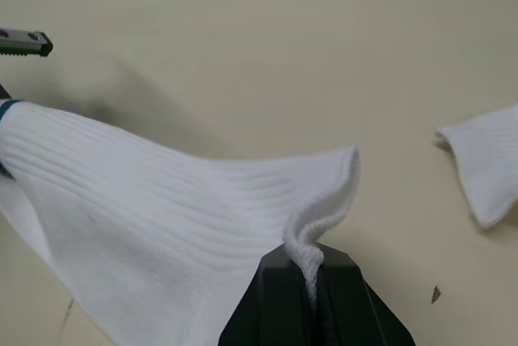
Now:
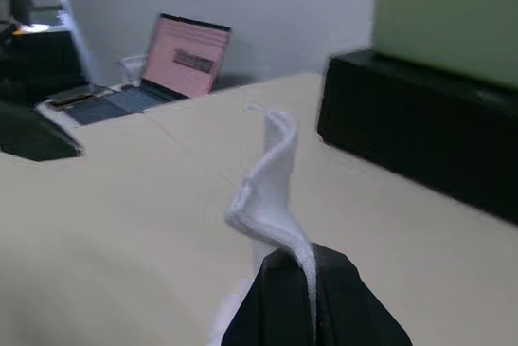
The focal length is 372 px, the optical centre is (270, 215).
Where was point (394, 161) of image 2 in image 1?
out of view
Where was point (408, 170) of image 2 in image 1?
out of view
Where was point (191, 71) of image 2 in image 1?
out of view
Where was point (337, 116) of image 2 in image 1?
out of view
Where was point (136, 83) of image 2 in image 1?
out of view
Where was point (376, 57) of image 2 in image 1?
out of view
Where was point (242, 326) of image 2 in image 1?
on the gripper
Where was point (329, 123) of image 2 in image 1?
out of view
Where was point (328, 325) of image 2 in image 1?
on the gripper
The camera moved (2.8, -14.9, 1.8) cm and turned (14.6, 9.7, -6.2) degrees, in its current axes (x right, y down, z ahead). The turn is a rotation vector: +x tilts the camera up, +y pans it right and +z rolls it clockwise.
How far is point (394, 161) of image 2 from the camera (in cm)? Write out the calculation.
In image 1: out of view, so can't triangulate
Depth ≈ 48.8 cm
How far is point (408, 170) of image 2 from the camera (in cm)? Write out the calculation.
In image 1: out of view, so can't triangulate
Depth ≈ 47.9 cm
